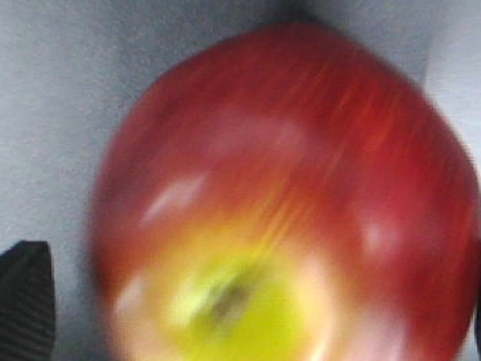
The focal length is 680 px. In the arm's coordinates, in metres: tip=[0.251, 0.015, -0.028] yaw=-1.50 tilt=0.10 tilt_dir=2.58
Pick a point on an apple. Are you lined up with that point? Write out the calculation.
Apple: pixel (287, 208)
Where the gripper would land: (268, 301)
Error right in the picture ≈ 0.003 m
Error up in the picture ≈ 0.026 m
Picture right, in the arm's axes = (cos(yaw), sin(yaw)) = (cos(-1.50), sin(-1.50)) = (0.071, -0.997)
Picture up, in the arm's axes = (-sin(yaw), cos(yaw)) = (0.997, 0.071)
Move = error right · picture right + error up · picture up = 0.003 · (0.071, -0.997) + 0.026 · (0.997, 0.071) = (0.026, -0.001) m
Goal = tip + move = (0.251, 0.015) + (0.026, -0.001) = (0.277, 0.014) m
Length of the move = √(0.026² + (-0.001)²) = 0.026 m
Lined up (within 0.02 m)? 0.026 ≥ 0.02, so no
